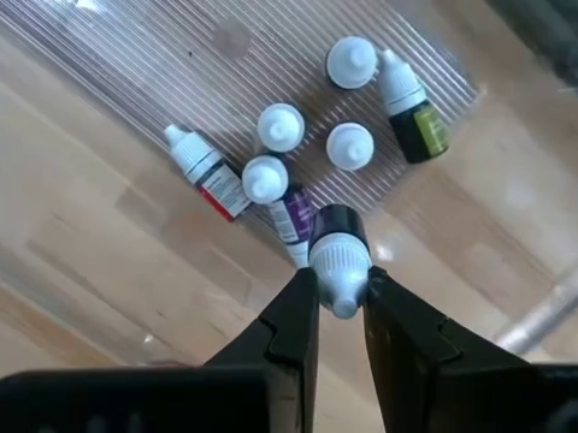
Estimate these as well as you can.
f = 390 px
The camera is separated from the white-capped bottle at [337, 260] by 4.0 inches.
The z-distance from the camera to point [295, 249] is 6.9 inches.
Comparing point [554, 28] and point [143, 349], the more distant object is point [143, 349].
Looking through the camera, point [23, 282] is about 8.0 inches away.
